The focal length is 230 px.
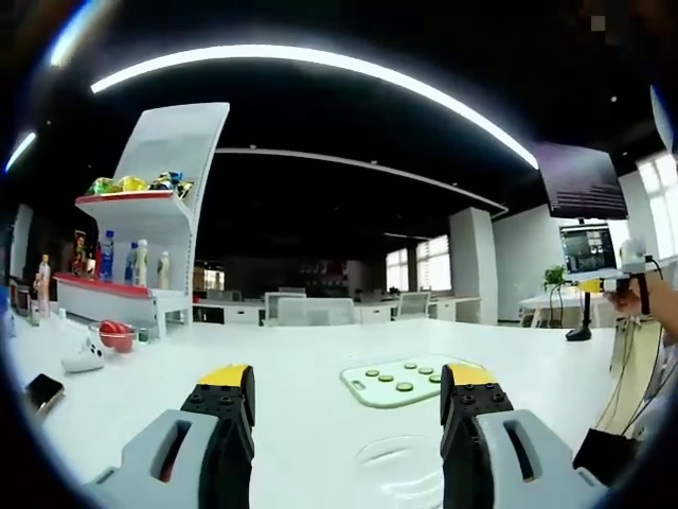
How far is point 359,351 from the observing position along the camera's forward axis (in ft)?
2.10

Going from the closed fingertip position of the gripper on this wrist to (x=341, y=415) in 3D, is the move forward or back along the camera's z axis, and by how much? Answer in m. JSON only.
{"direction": "forward", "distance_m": 0.143}

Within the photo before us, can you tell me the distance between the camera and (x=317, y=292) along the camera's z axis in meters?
4.36

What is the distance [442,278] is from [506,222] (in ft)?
7.10

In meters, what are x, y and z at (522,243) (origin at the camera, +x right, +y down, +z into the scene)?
(3.955, -0.333, 3.858)

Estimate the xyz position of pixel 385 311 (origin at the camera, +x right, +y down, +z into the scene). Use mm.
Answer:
(486, 658, 2707)

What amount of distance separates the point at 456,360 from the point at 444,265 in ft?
16.69

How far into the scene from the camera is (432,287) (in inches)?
210.78

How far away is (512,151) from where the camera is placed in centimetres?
198.0

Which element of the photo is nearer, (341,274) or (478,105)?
(478,105)

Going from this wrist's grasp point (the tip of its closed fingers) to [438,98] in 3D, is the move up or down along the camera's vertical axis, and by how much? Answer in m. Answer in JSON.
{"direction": "up", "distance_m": 1.464}

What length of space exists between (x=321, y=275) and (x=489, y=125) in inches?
152.37

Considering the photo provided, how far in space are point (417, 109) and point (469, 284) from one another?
11.443 ft

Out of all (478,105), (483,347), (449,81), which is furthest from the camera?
(478,105)

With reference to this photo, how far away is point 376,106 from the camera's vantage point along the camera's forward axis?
2.11 m

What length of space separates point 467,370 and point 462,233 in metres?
4.99

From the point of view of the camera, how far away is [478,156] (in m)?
2.75

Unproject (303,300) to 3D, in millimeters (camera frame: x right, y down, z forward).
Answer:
(-237, 236, 1220)

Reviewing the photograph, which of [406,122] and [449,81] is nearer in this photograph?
[449,81]

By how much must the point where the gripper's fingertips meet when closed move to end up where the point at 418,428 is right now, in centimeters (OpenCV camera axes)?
(9.6, 16.8, 9.1)

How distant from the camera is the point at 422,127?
2378 mm

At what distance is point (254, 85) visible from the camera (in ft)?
5.47

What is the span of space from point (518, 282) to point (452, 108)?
4.10m

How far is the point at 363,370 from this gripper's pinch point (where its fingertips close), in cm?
38.4

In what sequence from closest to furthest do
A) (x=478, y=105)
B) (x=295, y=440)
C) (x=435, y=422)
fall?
(x=295, y=440), (x=435, y=422), (x=478, y=105)

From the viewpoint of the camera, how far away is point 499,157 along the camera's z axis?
2.66 meters

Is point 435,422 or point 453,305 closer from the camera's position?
point 435,422
